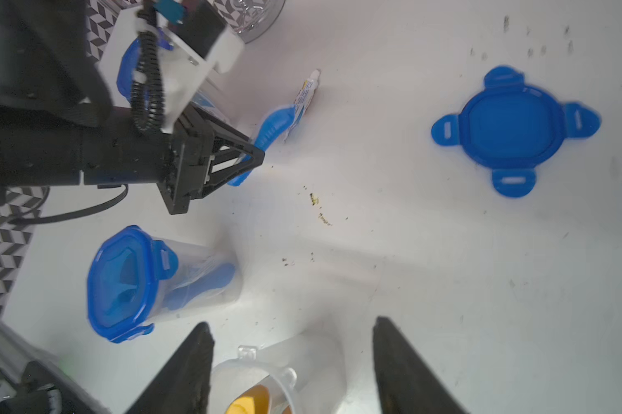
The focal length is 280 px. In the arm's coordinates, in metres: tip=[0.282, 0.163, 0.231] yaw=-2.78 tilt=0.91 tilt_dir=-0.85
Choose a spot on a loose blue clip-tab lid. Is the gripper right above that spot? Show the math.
Loose blue clip-tab lid: pixel (513, 130)
Where the gripper would land: (368, 310)
Gap right in the image ≈ 0.151 m
Gap up in the image ≈ 0.150 m
Image right, in the arm's axes = (cos(yaw), sin(yaw)) = (cos(-2.78), sin(-2.78)) = (-0.935, -0.354)
Image up, in the arm's axes = (-sin(yaw), cos(yaw)) = (0.354, -0.935)
Move = gap right * image right + gap up * image up = 0.151 * (-0.935, -0.354) + 0.150 * (0.354, -0.935) = (-0.088, -0.194) m
Goal = tip + move = (0.282, 0.163) + (-0.088, -0.194) = (0.194, -0.031) m
Length of the move = sqrt((-0.088)^2 + (-0.194)^2) = 0.213 m
Lined up (within 0.02 m)? 0.213 >= 0.02, so no
